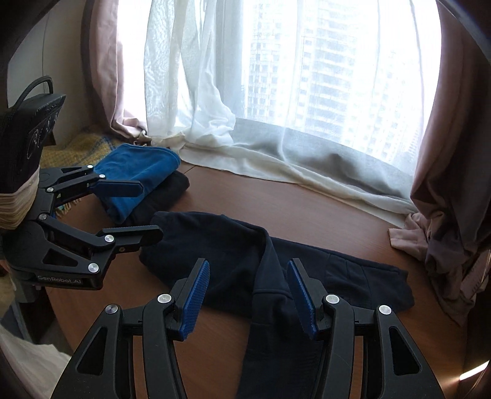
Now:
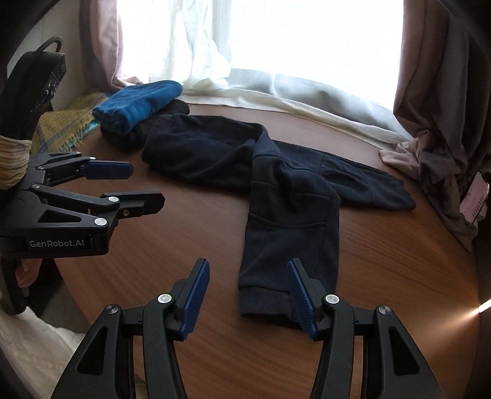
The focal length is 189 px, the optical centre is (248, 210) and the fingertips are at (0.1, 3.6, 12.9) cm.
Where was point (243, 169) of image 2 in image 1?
[243, 294]
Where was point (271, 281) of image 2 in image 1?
out of view
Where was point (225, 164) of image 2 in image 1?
[223, 289]
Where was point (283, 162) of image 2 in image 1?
[284, 299]
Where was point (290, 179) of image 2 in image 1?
[288, 318]
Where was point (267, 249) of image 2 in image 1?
[261, 378]
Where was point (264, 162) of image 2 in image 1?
[265, 301]
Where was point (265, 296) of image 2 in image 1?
out of view
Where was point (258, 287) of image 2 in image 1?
out of view
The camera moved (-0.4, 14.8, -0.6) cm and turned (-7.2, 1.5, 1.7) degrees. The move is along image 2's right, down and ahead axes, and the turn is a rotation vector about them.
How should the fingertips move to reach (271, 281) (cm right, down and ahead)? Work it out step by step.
In image 1: out of view, so can't triangulate
Depth ≈ 17.9 cm
Right of the camera ≈ 2.3 cm
Down from the camera ≈ 7.1 cm
Offset = (right, down, depth) − fingertips = (2.3, 7.1, 17.9) − (0.1, 3.6, 12.9) = (2.2, 3.5, 5.0) cm
Between the fingers? no
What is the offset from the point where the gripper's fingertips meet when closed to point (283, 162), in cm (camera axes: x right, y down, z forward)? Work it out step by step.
In image 1: (284, 299)
Lens distortion: too large to triangulate
Depth ≈ 24.2 cm
Right of the camera ≈ 4.7 cm
Down from the camera ≈ -6.3 cm
Offset = (right, down, depth) − fingertips = (4.7, -6.3, 24.2) − (0.1, 3.6, 12.9) = (4.6, -9.9, 11.3) cm
Between the fingers? no
